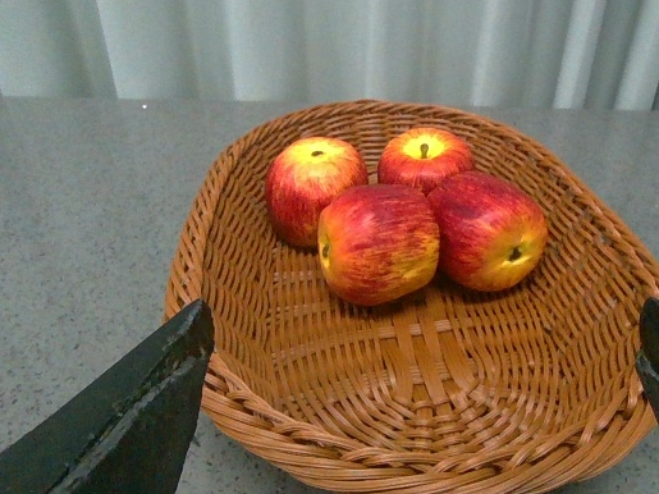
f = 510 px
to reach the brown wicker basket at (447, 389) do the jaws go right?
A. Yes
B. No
A. Yes
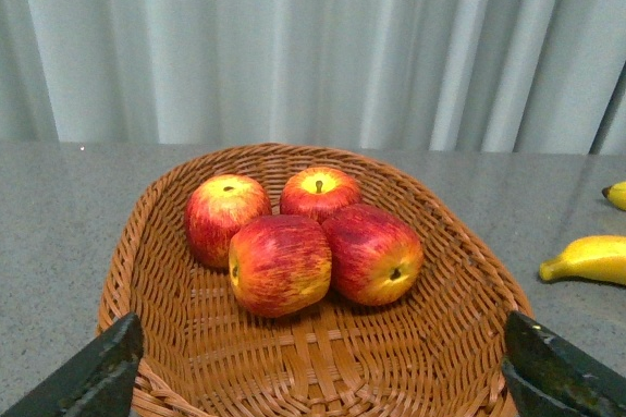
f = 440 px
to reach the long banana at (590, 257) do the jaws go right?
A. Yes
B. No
A. Yes
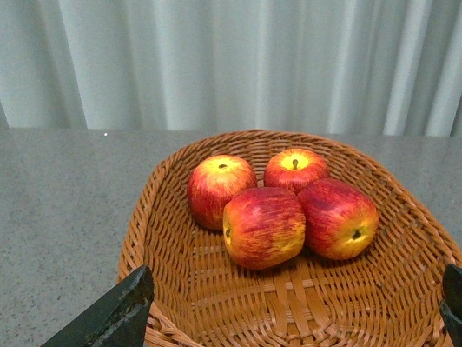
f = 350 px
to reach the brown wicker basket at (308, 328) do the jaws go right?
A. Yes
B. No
A. Yes
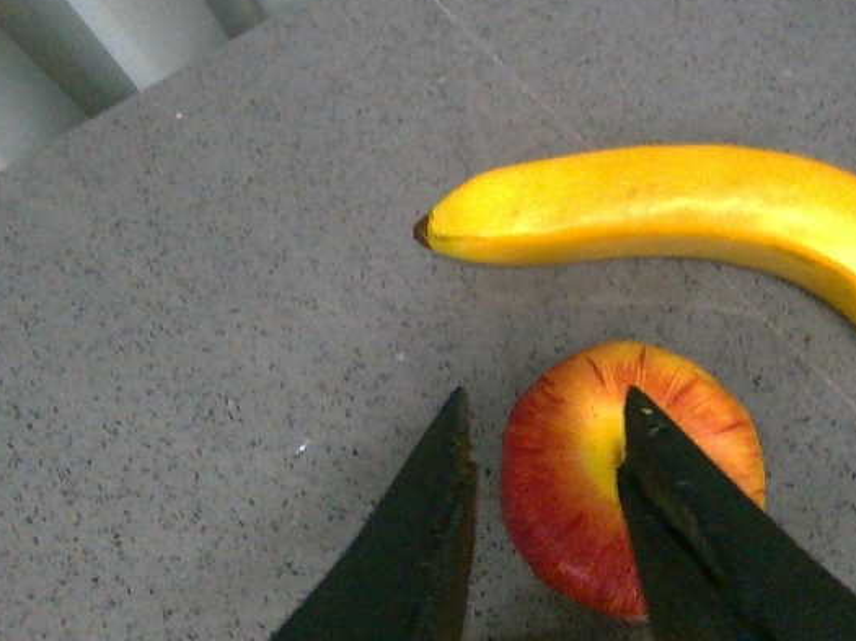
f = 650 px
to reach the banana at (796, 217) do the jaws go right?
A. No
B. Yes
B. Yes
